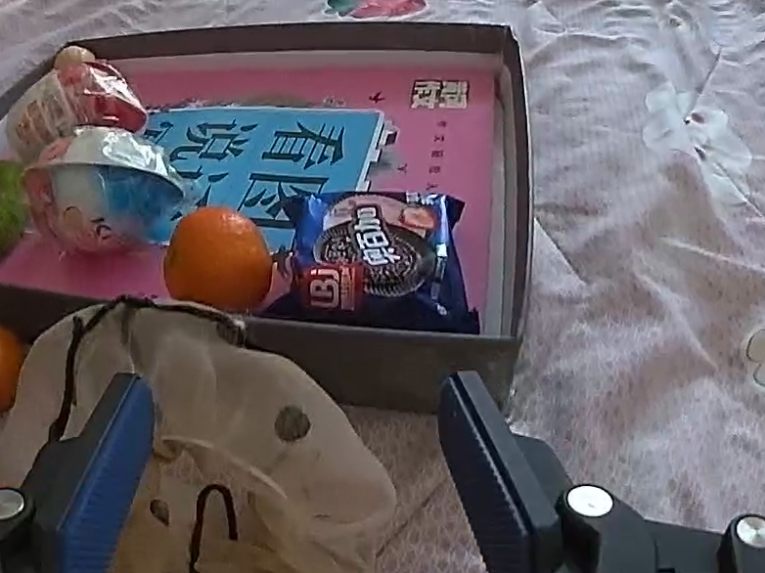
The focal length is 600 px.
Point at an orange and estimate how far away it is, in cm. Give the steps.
Pixel: (216, 257)
Opposite edges: (168, 245), (272, 270)
Size in pixels = sqrt((272 - 168)^2 + (270 - 245)^2) = 107 px
True size: about 3.6 cm
Distance from the camera = focal length * true size / size in pixels = 600 * 3.6 / 107 = 20.2 cm
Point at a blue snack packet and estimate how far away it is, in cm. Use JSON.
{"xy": [368, 257], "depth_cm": 18.7}
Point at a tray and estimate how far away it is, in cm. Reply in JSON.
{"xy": [444, 85], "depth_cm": 31.8}
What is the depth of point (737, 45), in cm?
33.1
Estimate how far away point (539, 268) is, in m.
0.217
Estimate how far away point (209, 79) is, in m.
0.366
